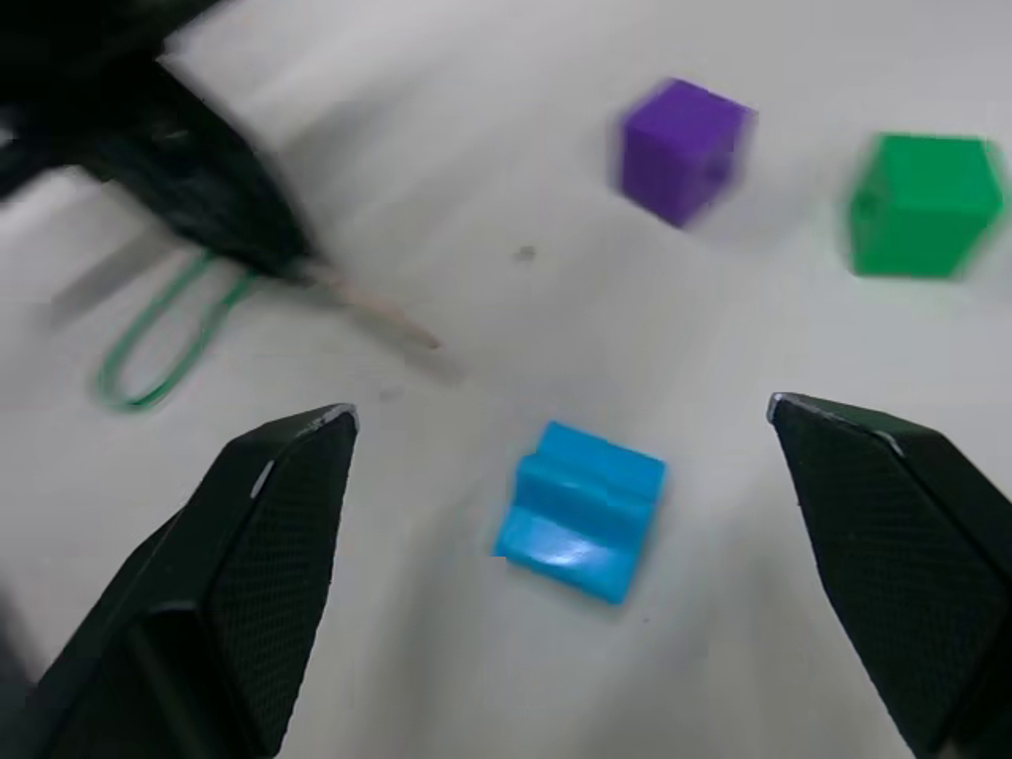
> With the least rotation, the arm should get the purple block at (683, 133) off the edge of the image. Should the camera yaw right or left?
Left
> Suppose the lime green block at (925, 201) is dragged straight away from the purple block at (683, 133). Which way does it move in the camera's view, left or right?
Right
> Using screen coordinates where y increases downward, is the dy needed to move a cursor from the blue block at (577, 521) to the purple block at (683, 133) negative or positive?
Negative
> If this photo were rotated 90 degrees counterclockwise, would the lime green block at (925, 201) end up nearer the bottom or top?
Top
